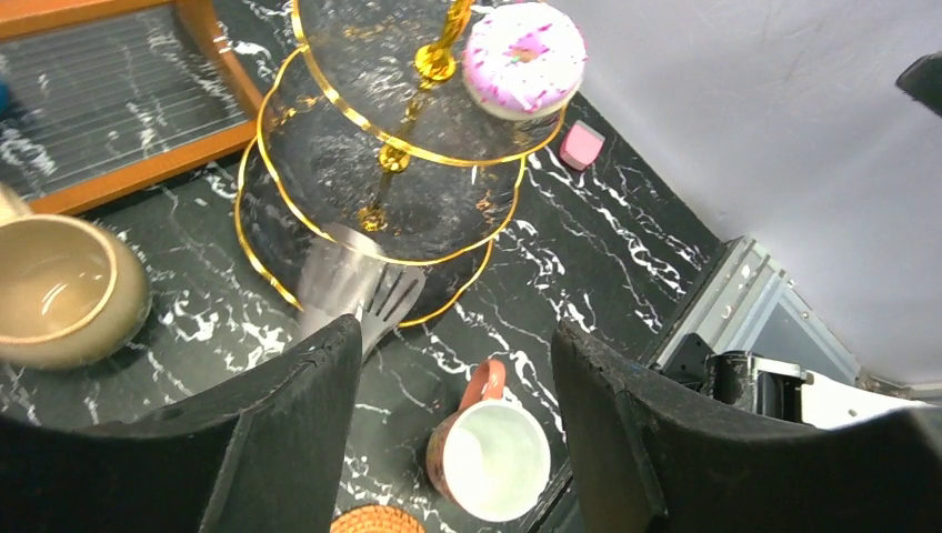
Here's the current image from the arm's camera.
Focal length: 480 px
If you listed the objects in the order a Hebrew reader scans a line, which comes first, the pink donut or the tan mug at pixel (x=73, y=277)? the pink donut
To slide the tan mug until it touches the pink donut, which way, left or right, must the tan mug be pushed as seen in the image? right
